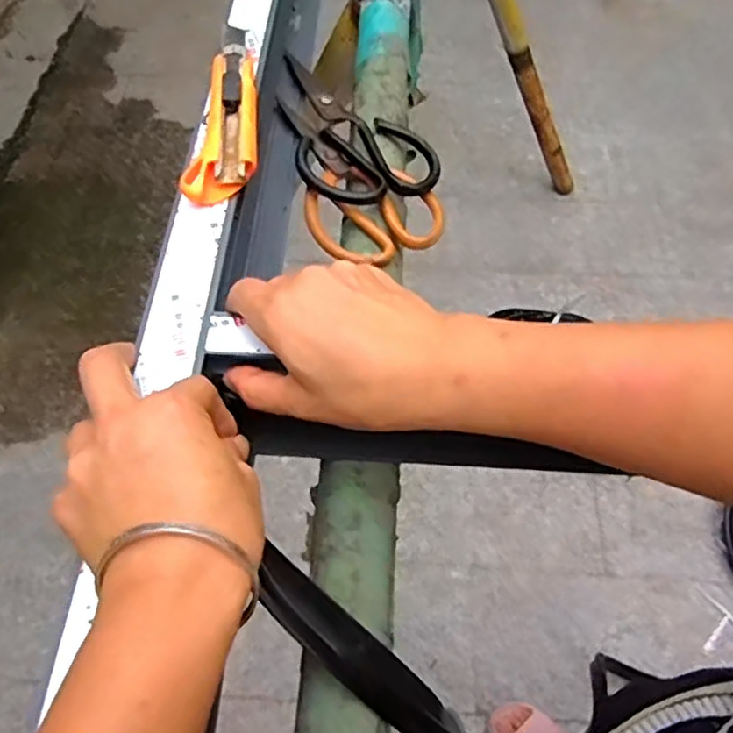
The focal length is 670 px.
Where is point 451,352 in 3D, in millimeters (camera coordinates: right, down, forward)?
(37, -6, 296)

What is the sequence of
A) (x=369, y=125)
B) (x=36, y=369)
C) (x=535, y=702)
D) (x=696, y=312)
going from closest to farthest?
(x=369, y=125), (x=535, y=702), (x=36, y=369), (x=696, y=312)

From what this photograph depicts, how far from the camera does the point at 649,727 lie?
1.432 ft

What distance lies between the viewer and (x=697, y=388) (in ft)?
0.88

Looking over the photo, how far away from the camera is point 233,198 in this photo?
42.1 centimetres

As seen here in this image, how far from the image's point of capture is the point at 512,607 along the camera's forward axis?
1.41m

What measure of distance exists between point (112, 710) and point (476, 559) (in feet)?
4.36

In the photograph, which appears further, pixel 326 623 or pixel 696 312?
pixel 696 312

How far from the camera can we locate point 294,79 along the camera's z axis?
0.60 m

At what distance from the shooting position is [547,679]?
133.0 cm

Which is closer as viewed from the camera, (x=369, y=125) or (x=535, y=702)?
(x=369, y=125)

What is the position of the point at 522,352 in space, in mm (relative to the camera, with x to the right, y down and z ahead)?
(66, -6, 289)

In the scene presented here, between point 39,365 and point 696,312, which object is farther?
point 696,312

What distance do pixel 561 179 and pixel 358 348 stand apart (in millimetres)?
1911

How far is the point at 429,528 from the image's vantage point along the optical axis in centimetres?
148.1

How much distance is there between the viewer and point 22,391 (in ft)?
5.43

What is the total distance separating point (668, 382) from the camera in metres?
0.27

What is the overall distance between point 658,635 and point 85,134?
2230 millimetres

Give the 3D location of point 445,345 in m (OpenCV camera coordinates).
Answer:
(0.035, -0.009, 0.300)

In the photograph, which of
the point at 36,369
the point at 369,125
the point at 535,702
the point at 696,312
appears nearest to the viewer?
the point at 369,125

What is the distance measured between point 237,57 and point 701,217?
1.92 m

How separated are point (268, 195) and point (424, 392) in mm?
292

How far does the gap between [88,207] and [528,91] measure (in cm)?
131.7
